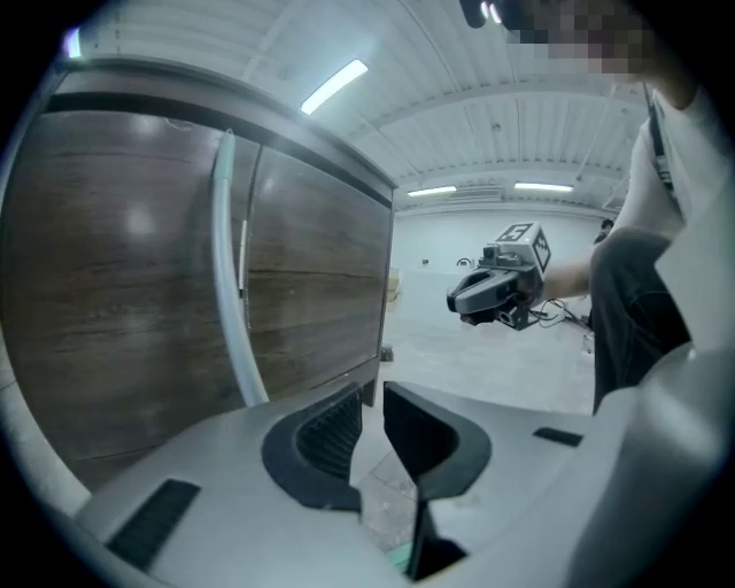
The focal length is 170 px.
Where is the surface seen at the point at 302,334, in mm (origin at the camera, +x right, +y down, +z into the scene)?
(-133, 75, 313)

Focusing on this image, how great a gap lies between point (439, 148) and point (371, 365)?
377.0 cm

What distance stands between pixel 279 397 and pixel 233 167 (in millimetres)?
393

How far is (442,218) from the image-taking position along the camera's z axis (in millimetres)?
4731

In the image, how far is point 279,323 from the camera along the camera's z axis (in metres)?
0.27

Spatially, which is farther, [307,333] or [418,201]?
[418,201]

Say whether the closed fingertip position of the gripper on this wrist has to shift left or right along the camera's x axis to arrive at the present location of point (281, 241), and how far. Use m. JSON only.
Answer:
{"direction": "left", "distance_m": 0.154}

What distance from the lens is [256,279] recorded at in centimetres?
23.3

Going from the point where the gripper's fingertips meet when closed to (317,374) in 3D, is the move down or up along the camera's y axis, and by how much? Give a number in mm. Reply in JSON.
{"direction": "down", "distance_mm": 122}

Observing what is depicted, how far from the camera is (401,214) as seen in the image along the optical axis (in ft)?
17.28

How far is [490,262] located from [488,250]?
1.9 cm

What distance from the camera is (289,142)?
0.22 metres

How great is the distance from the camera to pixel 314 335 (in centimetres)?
33.6

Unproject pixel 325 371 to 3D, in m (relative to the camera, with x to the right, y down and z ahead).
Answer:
(-0.107, 0.175, 0.373)

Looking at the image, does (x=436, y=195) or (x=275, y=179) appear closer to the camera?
(x=275, y=179)

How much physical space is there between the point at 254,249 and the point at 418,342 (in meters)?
1.26

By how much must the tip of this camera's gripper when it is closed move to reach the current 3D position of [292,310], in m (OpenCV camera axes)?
(-0.149, -0.026, 0.180)

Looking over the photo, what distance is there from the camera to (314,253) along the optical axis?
30.9cm

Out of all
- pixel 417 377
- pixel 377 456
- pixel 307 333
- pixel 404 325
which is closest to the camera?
pixel 307 333

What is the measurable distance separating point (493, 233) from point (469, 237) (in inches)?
25.94

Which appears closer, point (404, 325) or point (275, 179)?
point (275, 179)

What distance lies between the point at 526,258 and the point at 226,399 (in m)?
0.50

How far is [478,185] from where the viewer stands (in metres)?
3.40

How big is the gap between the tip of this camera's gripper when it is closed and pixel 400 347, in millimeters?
1120

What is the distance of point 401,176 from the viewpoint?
370.1cm

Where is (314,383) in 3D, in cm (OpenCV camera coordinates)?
(-12.8, 19.3, 34.8)

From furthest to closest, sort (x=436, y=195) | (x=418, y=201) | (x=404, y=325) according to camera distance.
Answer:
1. (x=418, y=201)
2. (x=436, y=195)
3. (x=404, y=325)
